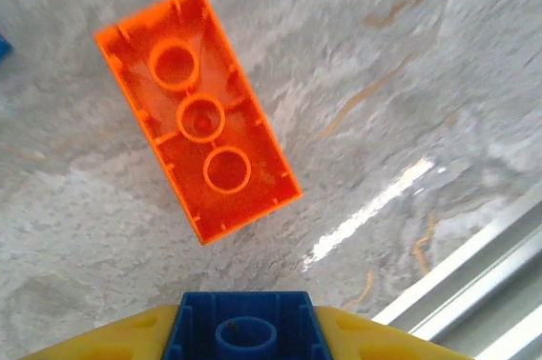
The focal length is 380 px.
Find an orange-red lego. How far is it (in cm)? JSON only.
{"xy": [170, 54], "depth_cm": 10.3}
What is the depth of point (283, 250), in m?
0.128
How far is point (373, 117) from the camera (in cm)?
12.7
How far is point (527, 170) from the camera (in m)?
0.132
